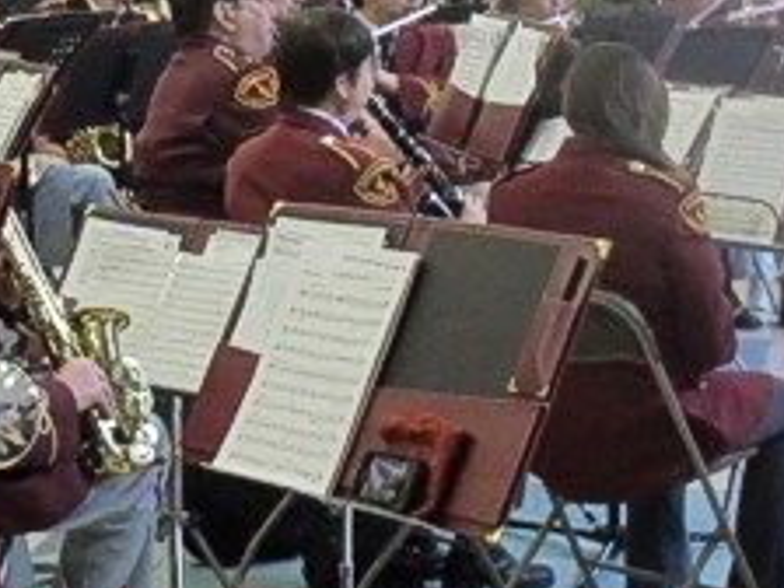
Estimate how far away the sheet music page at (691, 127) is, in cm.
581.2
